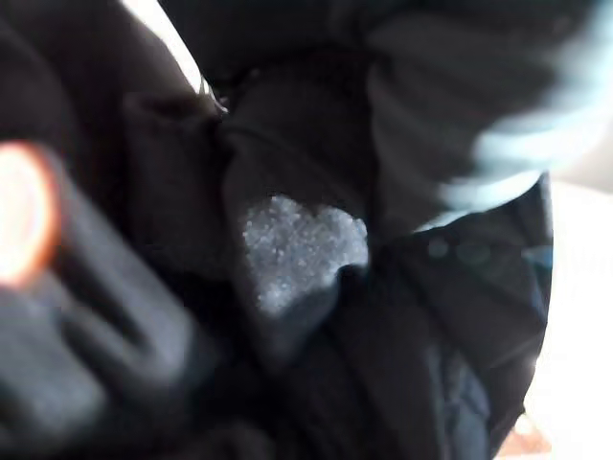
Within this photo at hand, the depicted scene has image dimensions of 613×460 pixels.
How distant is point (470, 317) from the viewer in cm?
9.6

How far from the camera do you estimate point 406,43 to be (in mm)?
62

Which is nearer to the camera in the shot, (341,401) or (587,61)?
(587,61)

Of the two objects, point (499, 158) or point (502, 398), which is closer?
point (499, 158)

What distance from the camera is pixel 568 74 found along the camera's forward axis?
0.167 ft

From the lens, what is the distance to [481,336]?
9.5 centimetres

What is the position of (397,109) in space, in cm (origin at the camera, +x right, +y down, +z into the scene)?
(2.1, -3.3, 7.3)

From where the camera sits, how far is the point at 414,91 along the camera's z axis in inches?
2.65

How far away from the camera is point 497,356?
0.09 m

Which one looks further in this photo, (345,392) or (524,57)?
(345,392)

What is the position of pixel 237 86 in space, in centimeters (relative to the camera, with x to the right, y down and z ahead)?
(-2.9, -6.0, 11.3)

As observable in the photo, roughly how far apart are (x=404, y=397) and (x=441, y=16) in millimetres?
88

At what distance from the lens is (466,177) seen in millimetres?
75

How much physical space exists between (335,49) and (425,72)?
4.9cm

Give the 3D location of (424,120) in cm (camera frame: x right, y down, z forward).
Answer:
(2.6, -3.0, 7.0)

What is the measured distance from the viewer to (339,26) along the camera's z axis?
0.238ft

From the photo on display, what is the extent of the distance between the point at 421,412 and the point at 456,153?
6.8 centimetres

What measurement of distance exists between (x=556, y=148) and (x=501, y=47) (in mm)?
29

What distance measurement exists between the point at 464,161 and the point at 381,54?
3.1 centimetres

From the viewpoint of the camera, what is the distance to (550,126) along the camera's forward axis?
6.1 centimetres

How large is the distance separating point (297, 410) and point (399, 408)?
2.8cm
